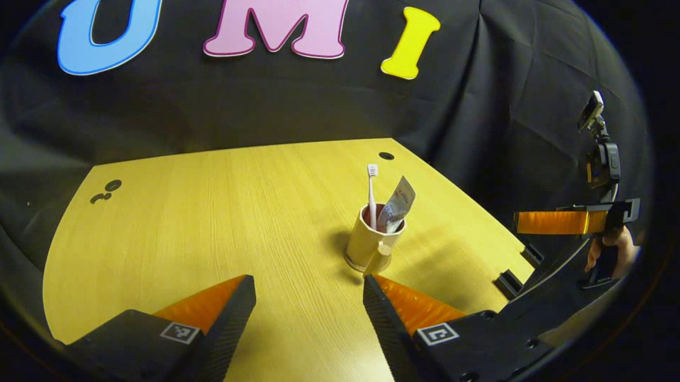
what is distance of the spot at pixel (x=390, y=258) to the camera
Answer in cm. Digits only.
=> 40.4
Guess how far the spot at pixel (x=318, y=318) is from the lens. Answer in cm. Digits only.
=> 29.2
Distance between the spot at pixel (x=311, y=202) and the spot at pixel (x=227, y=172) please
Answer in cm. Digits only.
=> 23.7
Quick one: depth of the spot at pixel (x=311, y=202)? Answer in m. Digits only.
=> 0.509
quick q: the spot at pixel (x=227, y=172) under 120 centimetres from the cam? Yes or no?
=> Yes.
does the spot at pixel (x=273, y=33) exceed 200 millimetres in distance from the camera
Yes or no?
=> Yes.
